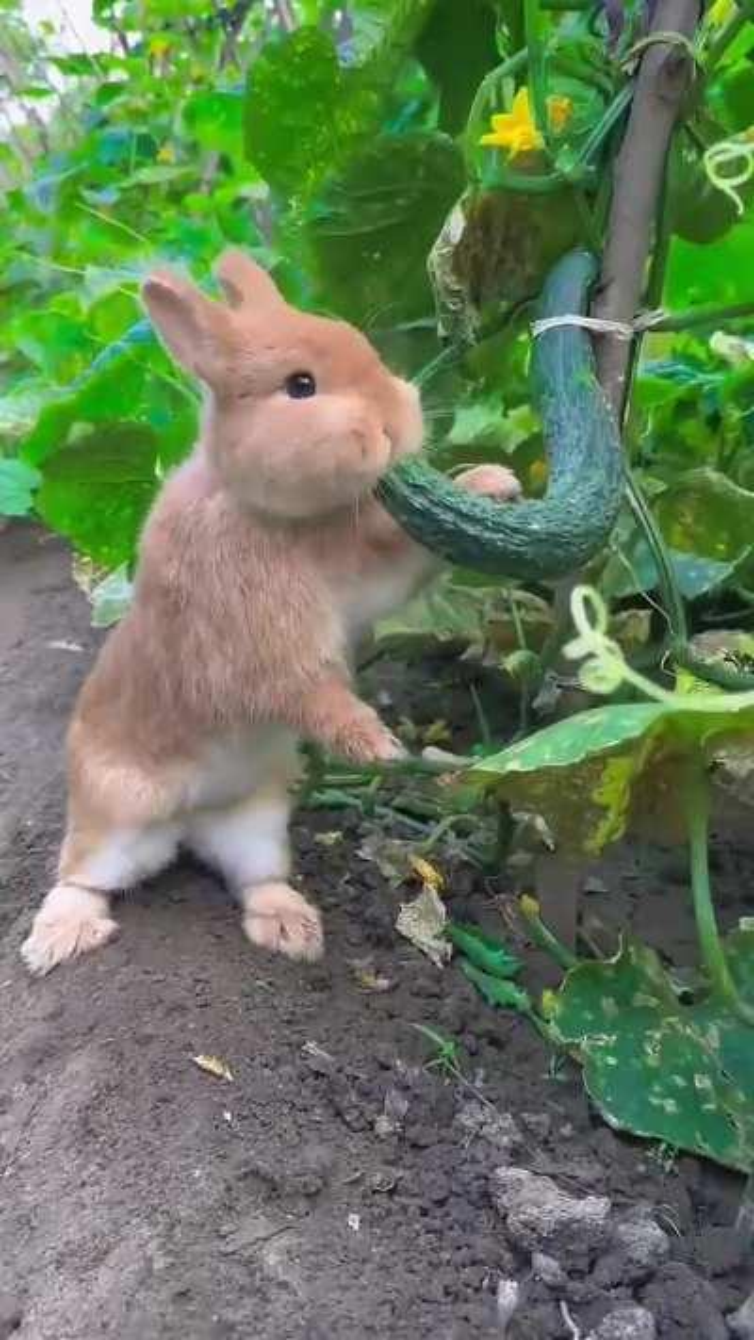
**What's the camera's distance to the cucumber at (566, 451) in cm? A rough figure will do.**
94 cm

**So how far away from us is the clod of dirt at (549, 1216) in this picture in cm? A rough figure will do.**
95 cm

